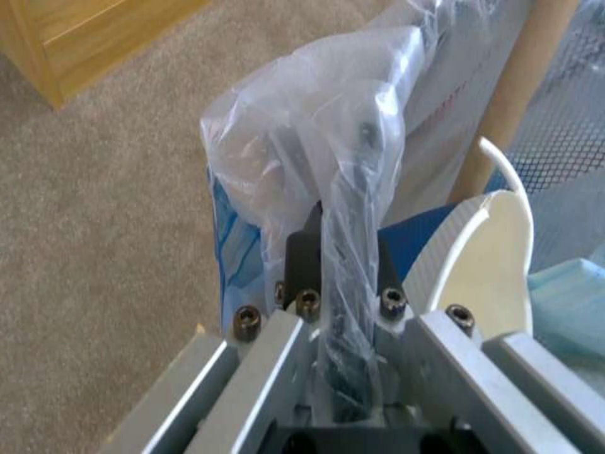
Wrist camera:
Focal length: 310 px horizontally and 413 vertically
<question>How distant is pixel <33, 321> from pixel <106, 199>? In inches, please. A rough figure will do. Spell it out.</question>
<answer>six inches</answer>
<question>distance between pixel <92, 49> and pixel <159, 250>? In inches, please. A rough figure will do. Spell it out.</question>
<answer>ten inches</answer>
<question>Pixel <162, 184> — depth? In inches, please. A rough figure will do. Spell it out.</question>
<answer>twenty inches</answer>
